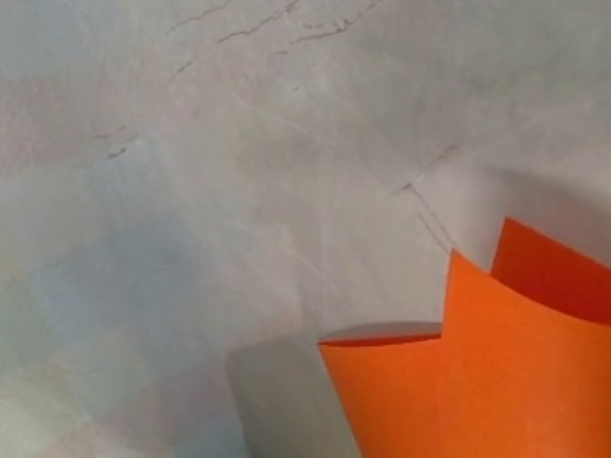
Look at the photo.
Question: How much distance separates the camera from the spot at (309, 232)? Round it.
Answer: I'd estimate 5 inches.

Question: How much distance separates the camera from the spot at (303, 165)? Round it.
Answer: I'd estimate 5 inches.

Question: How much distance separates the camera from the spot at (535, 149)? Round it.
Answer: I'd estimate 3 inches.

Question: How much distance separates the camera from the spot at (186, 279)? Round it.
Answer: I'd estimate 6 inches.

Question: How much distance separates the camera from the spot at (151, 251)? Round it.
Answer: I'd estimate 7 inches.

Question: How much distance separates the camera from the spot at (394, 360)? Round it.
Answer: I'd estimate 5 inches.

